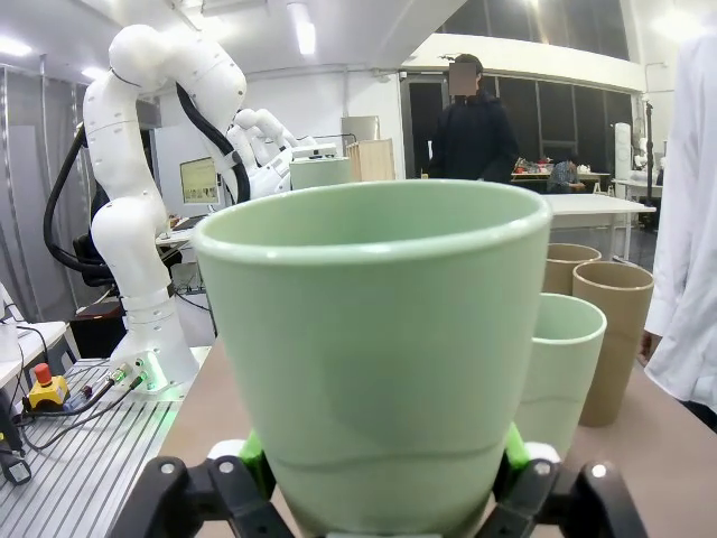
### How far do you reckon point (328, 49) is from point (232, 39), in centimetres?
~128.8 centimetres

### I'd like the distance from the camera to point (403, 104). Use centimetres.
~579.2 centimetres

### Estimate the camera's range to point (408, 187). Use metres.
~0.113 metres

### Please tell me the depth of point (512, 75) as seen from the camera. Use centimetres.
~538.7 centimetres

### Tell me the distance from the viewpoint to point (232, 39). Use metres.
~3.873 metres

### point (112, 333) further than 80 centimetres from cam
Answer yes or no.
Yes

